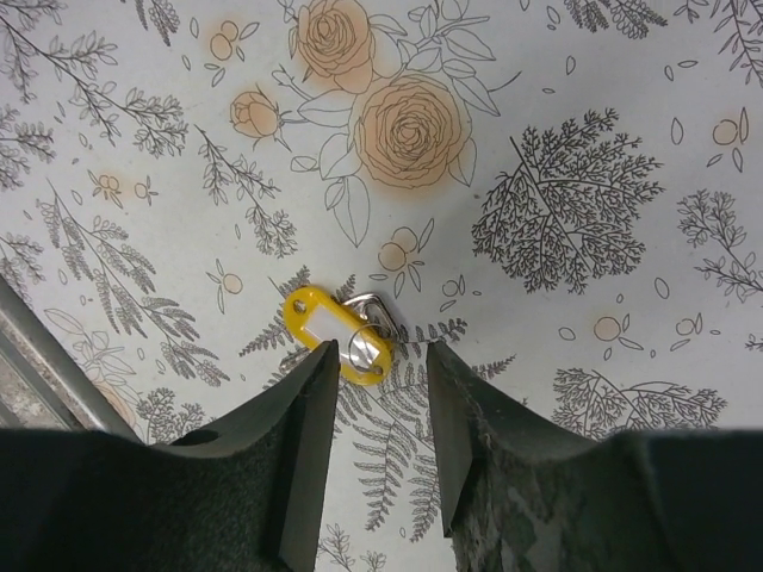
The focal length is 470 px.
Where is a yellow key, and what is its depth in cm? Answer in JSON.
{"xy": [314, 318], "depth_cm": 18.0}
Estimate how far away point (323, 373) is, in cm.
11.8
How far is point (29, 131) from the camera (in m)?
0.188
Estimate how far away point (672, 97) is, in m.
0.145
